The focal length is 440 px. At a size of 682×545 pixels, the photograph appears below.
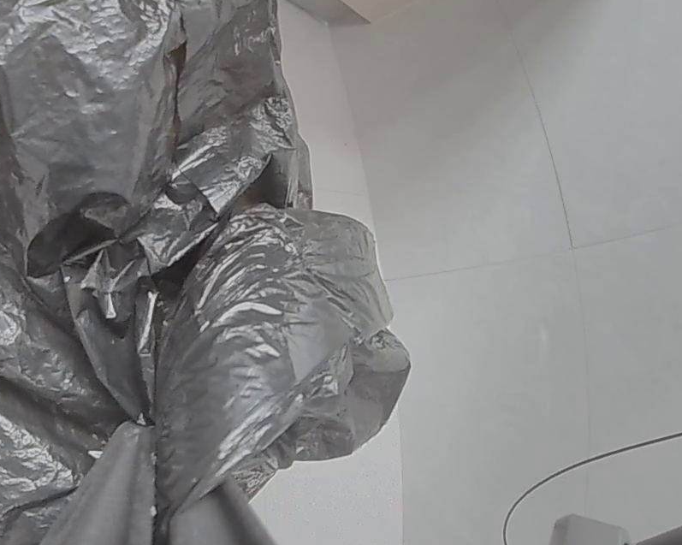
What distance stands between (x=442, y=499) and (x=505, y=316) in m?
0.403

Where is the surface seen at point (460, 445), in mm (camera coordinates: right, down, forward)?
(261, 352, 952)

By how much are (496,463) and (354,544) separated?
1.032 ft

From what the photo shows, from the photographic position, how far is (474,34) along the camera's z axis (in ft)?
2.900

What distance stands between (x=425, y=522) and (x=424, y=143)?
2.665 ft

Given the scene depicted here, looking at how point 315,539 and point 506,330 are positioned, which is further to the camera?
point 506,330

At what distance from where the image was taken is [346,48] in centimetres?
103.2

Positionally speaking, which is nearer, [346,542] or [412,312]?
[346,542]

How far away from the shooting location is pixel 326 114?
0.936m

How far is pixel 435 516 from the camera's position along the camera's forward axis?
0.976 m

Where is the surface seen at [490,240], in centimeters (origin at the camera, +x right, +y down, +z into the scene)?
(29.6, -5.5, 91.6)

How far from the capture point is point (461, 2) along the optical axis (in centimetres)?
88.4

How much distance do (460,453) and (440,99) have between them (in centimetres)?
72.2

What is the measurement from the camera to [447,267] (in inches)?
37.91

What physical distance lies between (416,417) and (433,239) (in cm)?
37.6

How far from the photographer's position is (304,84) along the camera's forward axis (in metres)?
0.881

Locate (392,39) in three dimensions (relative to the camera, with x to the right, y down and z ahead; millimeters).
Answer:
(147, -517, 973)

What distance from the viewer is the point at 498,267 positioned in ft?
2.990

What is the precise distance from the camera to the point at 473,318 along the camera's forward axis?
36.99 inches

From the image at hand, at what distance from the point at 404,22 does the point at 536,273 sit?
594mm

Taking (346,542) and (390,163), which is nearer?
(346,542)
